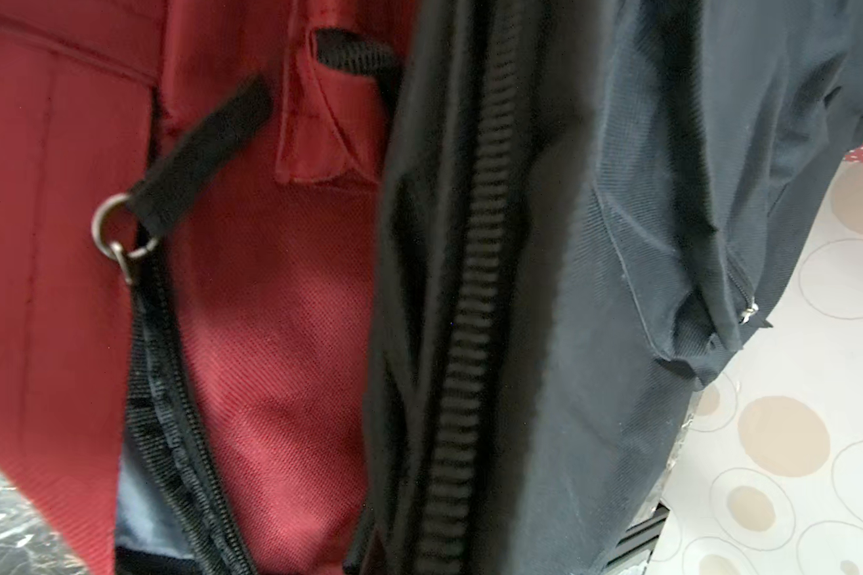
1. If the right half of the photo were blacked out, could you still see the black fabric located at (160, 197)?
Yes.
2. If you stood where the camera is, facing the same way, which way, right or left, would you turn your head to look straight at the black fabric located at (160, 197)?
Left.
